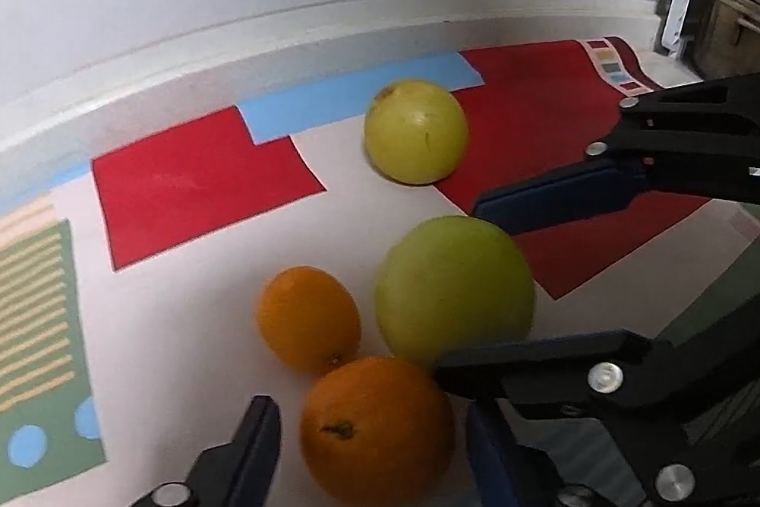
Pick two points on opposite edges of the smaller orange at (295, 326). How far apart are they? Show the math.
Physical span ≈ 3.1 cm
Edges: (264, 342), (352, 298)
Span in pixels = √((352 − 264)² + (342 − 298)²) = 98 px
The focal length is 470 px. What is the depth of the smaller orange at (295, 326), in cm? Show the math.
Depth = focal length × physical span / span in pixels = 470 × 3.1 / 98 = 14.9 cm
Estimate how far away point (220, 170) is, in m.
0.218
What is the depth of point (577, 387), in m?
0.093
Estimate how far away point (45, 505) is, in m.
0.113
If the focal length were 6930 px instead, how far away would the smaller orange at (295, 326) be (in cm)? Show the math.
Depth = focal length × physical span / span in pixels = 6930 × 3.1 / 98 = 219.2 cm
